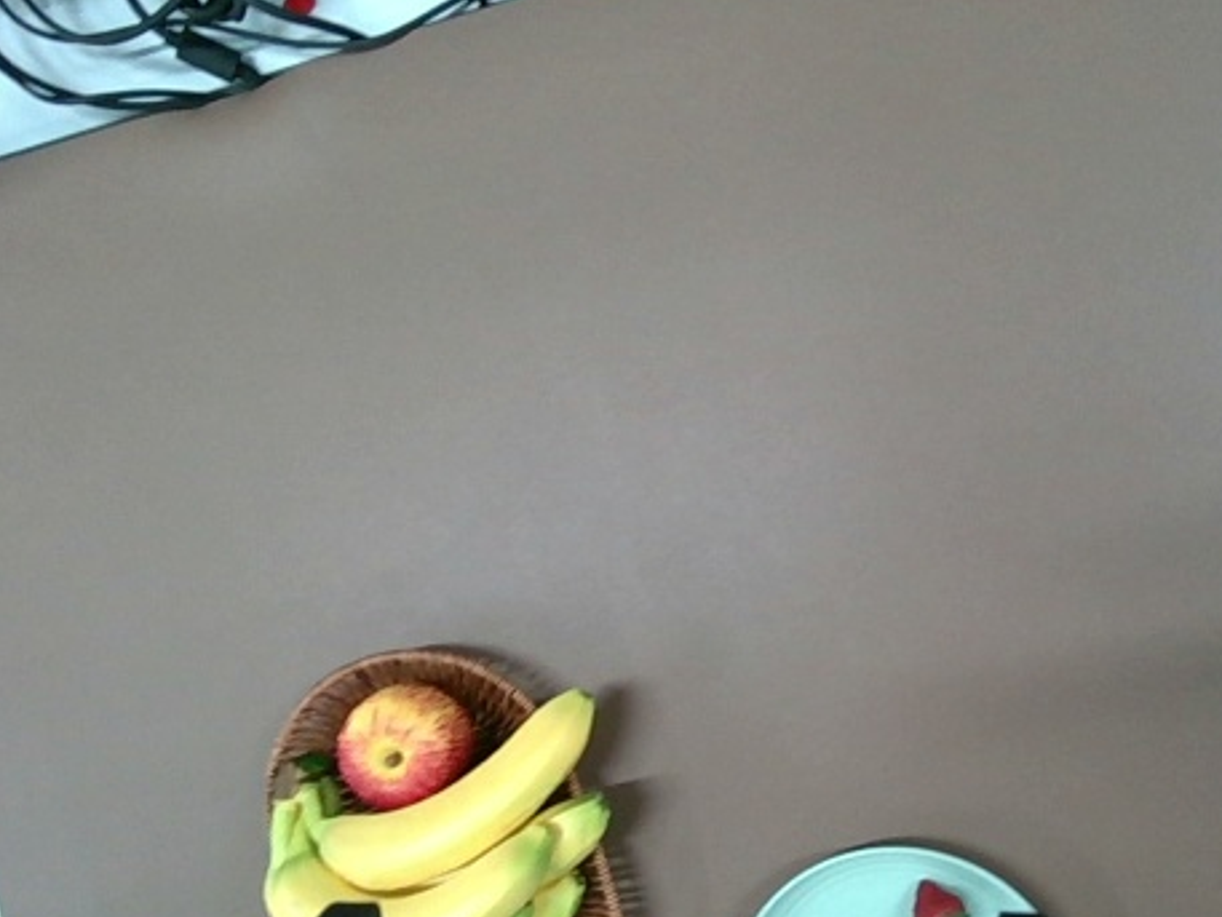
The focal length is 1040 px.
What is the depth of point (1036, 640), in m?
0.596
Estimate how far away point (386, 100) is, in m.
0.632
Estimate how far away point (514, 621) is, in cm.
64.1
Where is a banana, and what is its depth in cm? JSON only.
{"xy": [394, 848], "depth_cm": 56.9}
